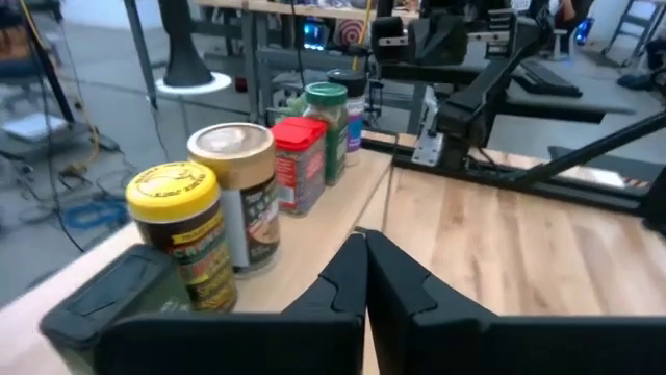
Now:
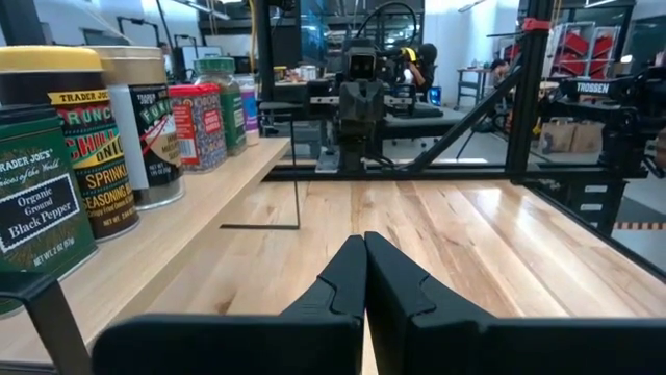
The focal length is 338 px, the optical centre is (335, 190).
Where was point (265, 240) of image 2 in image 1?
hidden
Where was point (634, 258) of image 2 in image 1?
out of view
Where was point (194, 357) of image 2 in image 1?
on the gripper
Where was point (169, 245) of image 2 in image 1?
hidden
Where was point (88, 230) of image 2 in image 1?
hidden
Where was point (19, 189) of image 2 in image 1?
hidden
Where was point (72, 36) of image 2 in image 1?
out of view
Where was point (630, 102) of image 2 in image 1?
out of view
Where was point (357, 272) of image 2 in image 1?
on the gripper
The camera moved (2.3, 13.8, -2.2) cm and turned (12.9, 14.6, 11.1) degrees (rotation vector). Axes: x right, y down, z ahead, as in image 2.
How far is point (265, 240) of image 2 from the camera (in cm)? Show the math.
Same point in image 1: hidden, so can't triangulate
Depth: about 53.2 cm
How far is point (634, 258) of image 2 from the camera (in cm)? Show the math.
Same point in image 1: out of view, so can't triangulate
Depth: about 45.6 cm
